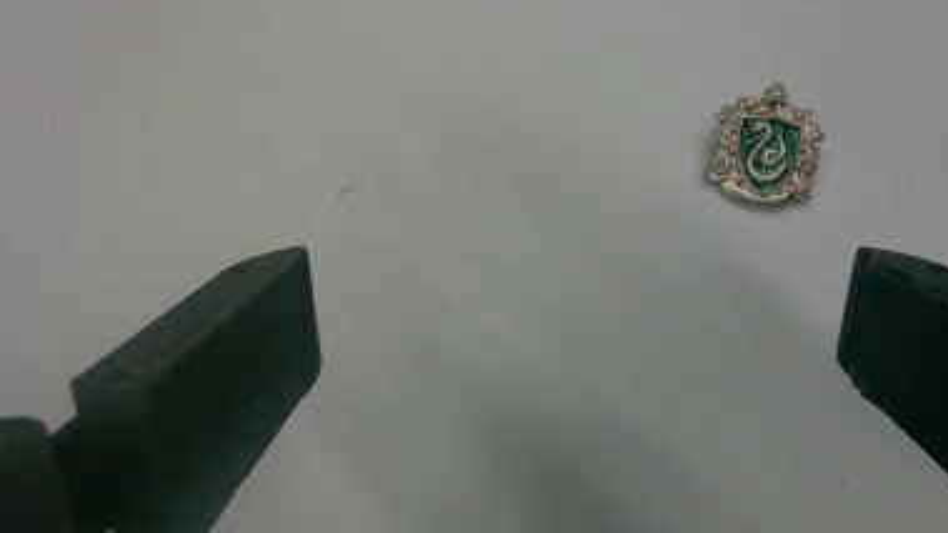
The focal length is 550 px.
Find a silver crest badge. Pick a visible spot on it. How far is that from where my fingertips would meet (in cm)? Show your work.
Where the fingertips would meet: at (572, 263), depth ≈ 11.2 cm
Silver crest badge: at (766, 136), depth ≈ 16.5 cm
Ahead = object depth - fingertip depth = 16.5 - 11.2 = 5.3 cm
Right of the fingertips ≈ 6.3 cm
Down from the fingertips ≈ -3.6 cm
Straight-line distance = √(ahead² + right² + down²) = √(5.3² + 6.3² + (-3.6)²) = 9.0 cm
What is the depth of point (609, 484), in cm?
13.4
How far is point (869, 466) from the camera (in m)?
0.138
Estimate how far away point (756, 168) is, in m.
0.166
